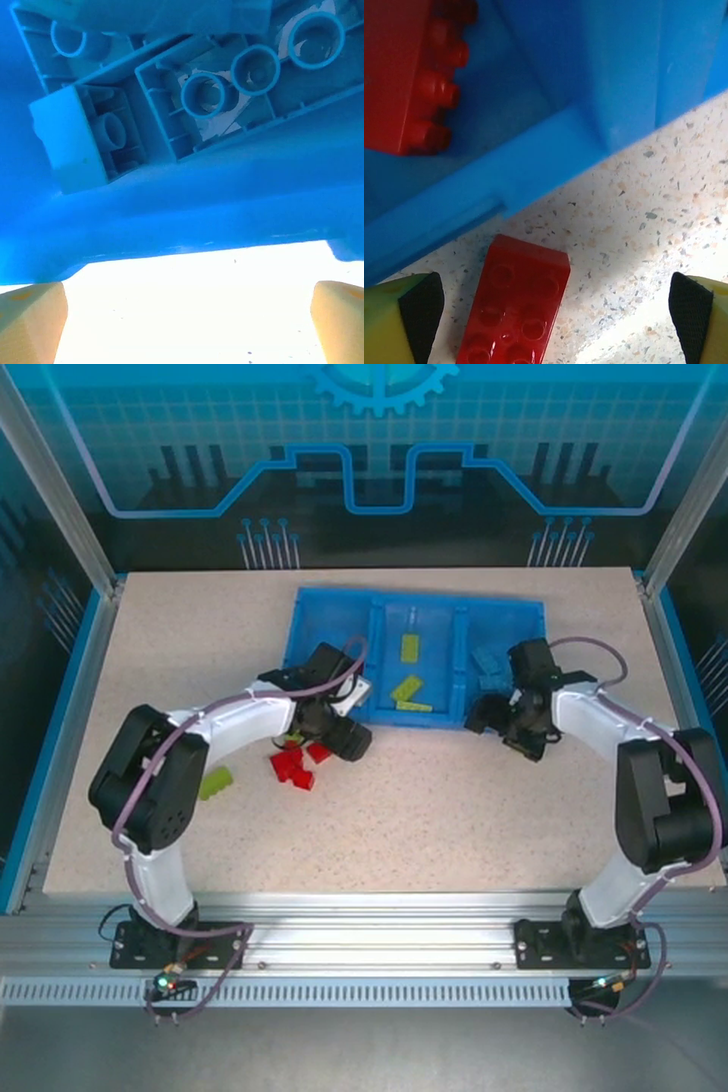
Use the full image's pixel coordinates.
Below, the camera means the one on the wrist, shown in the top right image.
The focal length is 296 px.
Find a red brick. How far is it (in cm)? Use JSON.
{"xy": [514, 303], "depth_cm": 10.9}
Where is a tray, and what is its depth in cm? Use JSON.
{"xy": [537, 174], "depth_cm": 7.5}
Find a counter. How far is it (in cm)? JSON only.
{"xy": [688, 212], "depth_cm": 12.7}
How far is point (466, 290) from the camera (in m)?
0.13
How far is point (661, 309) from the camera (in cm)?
13.0
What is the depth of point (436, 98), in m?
0.10
